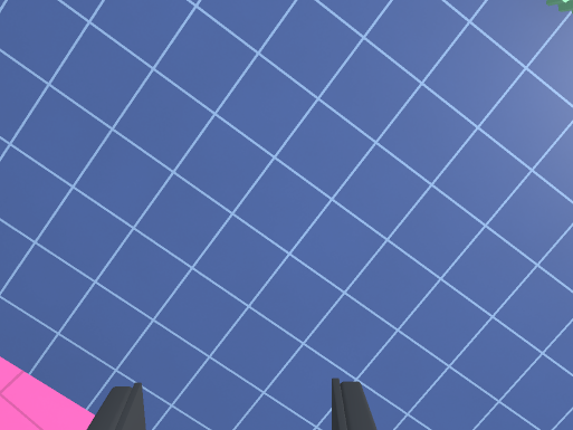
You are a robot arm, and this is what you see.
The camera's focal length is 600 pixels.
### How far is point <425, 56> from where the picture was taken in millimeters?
about 198 millimetres

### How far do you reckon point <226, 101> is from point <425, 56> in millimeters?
about 68 millimetres

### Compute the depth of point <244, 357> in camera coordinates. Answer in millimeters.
about 225 millimetres

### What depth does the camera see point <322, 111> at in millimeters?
about 202 millimetres

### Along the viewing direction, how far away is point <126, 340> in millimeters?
about 223 millimetres

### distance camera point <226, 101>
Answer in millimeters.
about 201 millimetres

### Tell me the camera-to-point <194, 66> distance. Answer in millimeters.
about 198 millimetres

